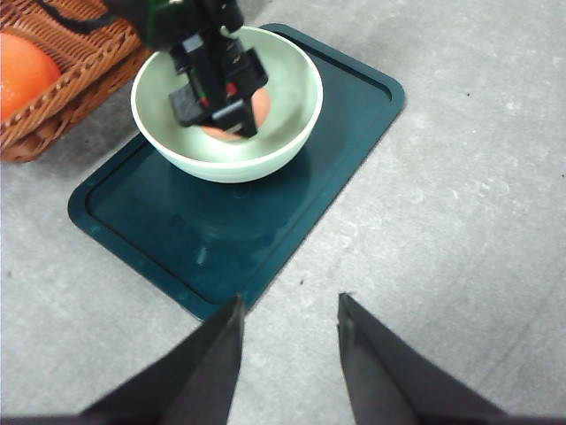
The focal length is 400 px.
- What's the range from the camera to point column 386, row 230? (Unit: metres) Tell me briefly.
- Point column 386, row 230 sits about 0.307 m away.
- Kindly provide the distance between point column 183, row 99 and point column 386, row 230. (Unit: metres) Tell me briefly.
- That's roughly 0.175 m.
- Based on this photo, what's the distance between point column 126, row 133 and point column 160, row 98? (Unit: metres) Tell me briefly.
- I get 0.062 m.
